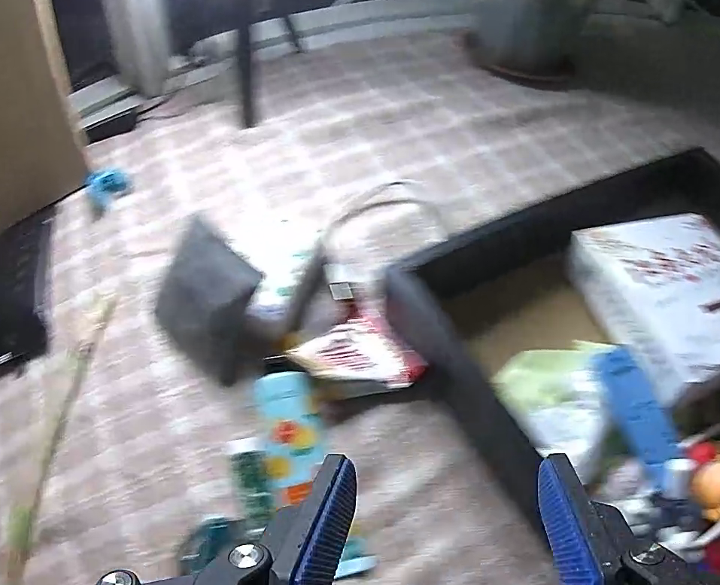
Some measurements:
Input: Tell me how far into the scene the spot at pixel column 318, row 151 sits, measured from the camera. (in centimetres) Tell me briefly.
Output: The spot at pixel column 318, row 151 sits 36.0 cm from the camera.
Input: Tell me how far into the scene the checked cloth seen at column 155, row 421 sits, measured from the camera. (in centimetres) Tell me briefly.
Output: The checked cloth seen at column 155, row 421 sits 24.2 cm from the camera.
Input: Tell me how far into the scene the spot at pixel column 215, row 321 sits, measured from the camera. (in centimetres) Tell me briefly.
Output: The spot at pixel column 215, row 321 sits 25.1 cm from the camera.
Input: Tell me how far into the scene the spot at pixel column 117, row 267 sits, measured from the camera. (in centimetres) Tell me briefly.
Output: The spot at pixel column 117, row 267 sits 30.4 cm from the camera.
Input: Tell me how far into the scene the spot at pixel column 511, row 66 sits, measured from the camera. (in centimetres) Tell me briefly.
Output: The spot at pixel column 511, row 66 sits 40.3 cm from the camera.
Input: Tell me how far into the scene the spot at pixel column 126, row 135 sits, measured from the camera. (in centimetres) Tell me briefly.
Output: The spot at pixel column 126, row 135 sits 39.1 cm from the camera.
